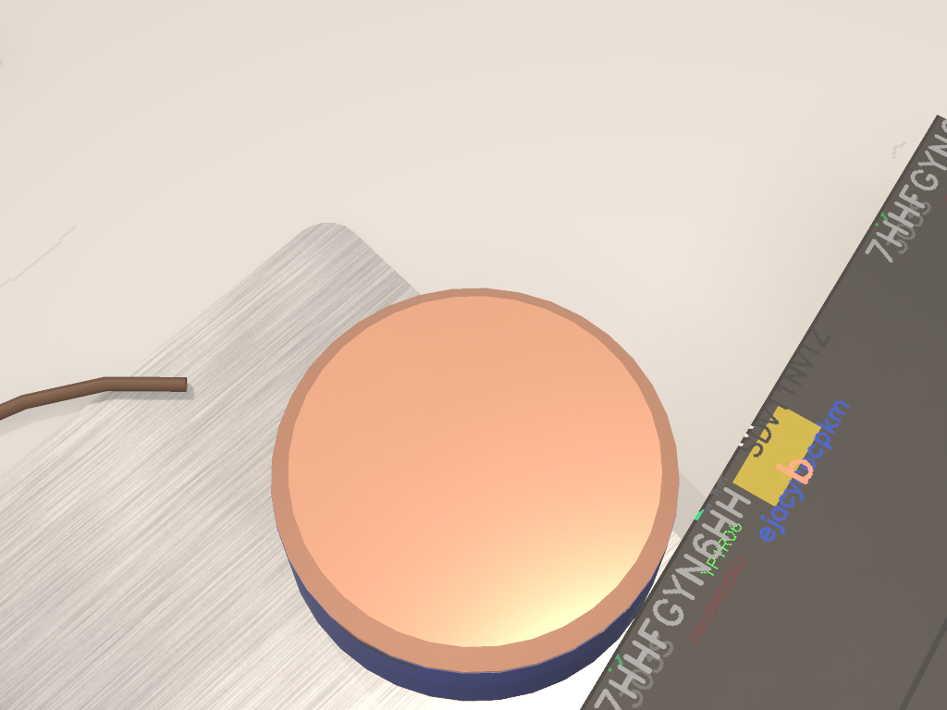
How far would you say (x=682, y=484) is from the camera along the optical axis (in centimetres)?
35.6

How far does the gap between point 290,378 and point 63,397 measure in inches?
2.07

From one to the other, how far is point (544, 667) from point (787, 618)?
0.049 metres

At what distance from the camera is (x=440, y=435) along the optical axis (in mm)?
322

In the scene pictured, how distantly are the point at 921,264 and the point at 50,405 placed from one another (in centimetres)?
20.2

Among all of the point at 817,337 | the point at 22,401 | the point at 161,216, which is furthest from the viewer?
the point at 161,216

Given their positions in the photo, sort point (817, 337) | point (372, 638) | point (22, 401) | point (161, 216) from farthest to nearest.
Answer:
point (161, 216), point (22, 401), point (817, 337), point (372, 638)

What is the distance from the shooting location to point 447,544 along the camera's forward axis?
31.2 centimetres

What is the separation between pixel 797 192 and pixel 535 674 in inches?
5.73

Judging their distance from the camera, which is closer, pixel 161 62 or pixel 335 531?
pixel 335 531

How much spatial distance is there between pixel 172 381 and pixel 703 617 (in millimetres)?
135

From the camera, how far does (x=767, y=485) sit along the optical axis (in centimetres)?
32.1

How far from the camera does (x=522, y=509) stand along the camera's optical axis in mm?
315

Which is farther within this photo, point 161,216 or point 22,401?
point 161,216

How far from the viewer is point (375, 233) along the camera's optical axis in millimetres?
383

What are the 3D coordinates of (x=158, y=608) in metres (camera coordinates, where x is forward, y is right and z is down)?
(0.342, -0.069, 0.056)

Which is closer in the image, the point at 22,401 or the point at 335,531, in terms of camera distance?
the point at 335,531

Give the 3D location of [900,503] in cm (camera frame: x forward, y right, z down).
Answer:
(32.0, 8.8, 3.1)

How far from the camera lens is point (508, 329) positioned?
0.332 metres

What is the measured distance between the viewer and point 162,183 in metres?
0.389

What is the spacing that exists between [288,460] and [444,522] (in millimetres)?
35

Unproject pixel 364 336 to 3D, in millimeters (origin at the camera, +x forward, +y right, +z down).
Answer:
(331, -23, -4)

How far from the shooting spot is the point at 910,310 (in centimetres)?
33.8
